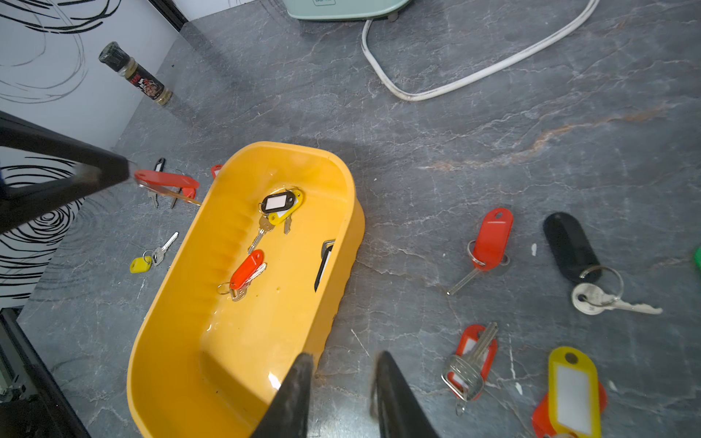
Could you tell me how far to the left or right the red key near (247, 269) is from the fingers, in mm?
111 mm left

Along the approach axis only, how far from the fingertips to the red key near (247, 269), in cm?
16.1 cm

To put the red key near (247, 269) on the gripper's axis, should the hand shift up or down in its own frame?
down

